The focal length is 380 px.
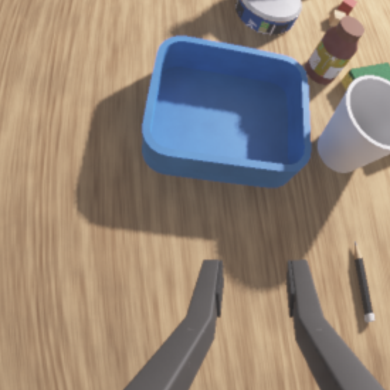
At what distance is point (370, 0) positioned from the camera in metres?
0.512

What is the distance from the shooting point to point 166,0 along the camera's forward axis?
0.448m

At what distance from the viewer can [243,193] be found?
385mm

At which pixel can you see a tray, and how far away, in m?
(226, 114), 0.406 m

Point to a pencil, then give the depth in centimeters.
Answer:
(363, 285), 36.1 centimeters

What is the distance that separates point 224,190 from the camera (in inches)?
15.10

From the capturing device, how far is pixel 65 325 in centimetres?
32.5

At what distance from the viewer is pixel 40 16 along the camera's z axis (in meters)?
0.416

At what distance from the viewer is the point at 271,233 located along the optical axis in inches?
14.82

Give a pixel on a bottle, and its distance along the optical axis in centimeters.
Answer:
[335, 50], 38.1 centimeters

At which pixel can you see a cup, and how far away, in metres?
[375, 118], 0.380 metres

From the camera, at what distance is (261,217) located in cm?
38.0
